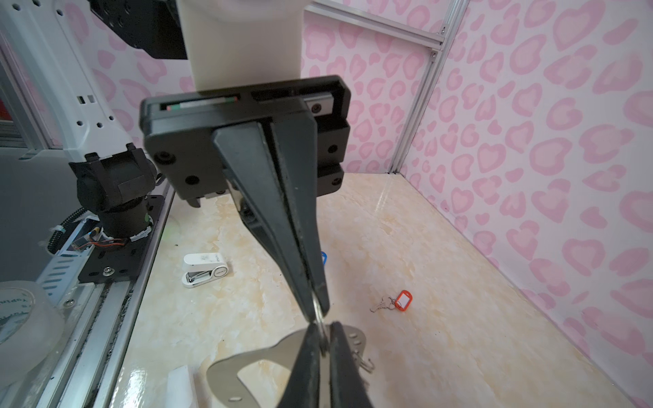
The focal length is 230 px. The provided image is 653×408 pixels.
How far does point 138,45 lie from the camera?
6.25 inches

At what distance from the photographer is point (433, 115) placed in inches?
29.71

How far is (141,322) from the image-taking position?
0.307m

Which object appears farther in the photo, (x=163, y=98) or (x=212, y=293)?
(x=212, y=293)

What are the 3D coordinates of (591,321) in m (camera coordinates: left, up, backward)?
(-0.496, -0.204, -0.424)

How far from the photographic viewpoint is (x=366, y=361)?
32.6 centimetres

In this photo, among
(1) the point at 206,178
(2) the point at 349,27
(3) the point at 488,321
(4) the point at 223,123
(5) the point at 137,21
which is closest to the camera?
(4) the point at 223,123

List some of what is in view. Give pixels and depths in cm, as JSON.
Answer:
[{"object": "orange-red tag", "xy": [402, 300], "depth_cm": 41.8}]

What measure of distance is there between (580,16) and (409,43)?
0.358 metres

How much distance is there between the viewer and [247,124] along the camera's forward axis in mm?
100

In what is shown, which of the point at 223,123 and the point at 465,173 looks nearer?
the point at 223,123

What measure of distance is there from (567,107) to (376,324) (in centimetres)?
54.7

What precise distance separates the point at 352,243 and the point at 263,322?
24.3 centimetres

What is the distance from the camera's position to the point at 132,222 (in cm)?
37.7

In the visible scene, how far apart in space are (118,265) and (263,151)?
0.403 meters

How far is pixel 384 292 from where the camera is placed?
425 mm

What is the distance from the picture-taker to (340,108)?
13.1 centimetres

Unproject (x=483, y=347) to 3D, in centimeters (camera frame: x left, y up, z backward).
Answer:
(-26.3, -22.2, -38.0)
